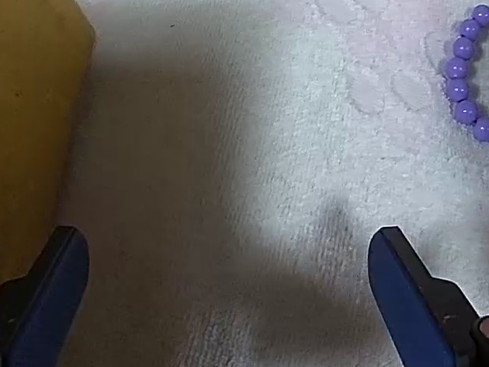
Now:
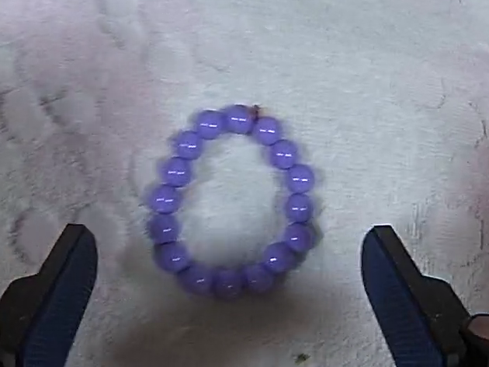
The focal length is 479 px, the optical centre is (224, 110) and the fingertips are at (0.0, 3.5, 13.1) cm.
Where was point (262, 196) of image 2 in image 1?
out of view
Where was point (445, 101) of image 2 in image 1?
out of view
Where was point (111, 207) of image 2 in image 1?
[417, 74]
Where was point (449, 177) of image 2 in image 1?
out of view
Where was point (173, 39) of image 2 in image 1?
out of view
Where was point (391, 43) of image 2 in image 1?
out of view
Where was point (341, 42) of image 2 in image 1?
out of view
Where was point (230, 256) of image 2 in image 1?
out of view
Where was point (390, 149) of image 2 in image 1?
out of view
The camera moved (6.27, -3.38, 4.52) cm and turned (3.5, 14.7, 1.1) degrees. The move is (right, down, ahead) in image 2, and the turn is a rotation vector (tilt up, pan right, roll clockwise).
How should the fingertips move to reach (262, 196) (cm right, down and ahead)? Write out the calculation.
In image 1: out of view, so can't triangulate
Depth by eye: about 14.7 cm
Right of the camera = (x - centre x) * depth / focal length = (262 - 224) * 14.7 / 479 = 1.2 cm
Down from the camera = (y - centre y) * depth / focal length = (196 - 110) * 14.7 / 479 = 2.6 cm
Offset = (right, down, depth) - fingertips = (1.2, 2.6, 14.7) - (0.0, 3.5, 13.1) = (1.2, -0.9, 1.6) cm
Would closing now pinch that exact spot? no
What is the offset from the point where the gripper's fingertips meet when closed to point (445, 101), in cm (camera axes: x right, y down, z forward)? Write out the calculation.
In image 1: out of view, so can't triangulate
Depth by eye: about 16.4 cm
Right of the camera: about 8.2 cm
Down from the camera: about -0.3 cm
Offset = (right, down, depth) - fingertips = (8.2, -0.3, 16.4) - (0.0, 3.5, 13.1) = (8.2, -3.8, 3.3) cm
Would closing now pinch that exact spot? no
